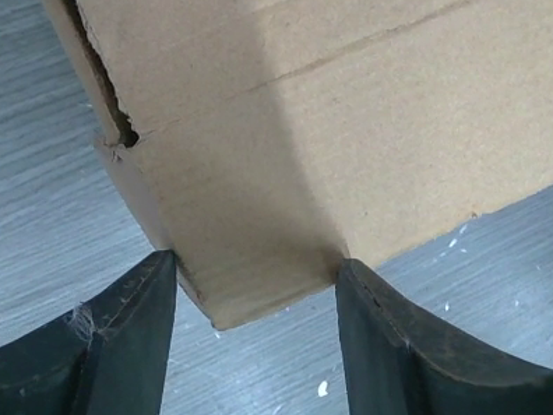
[request] Range to the spot at pixel [492, 141]? (Unit: millimetres) Roughly is fine. Reply in plain English.
[reply] I'd say 149 mm.
[request] Please verify whether the lens is less than 150 mm from the spot at pixel [55, 345]. Yes or no?
[reply] yes
[request] the spot at pixel [208, 59] or the spot at pixel [239, 387] nearer to camera
Reply in plain English.
[reply] Looks like the spot at pixel [208, 59].
[request] the spot at pixel [182, 316] or the spot at pixel [419, 348] nearer to camera
Reply in plain English.
[reply] Should be the spot at pixel [419, 348].
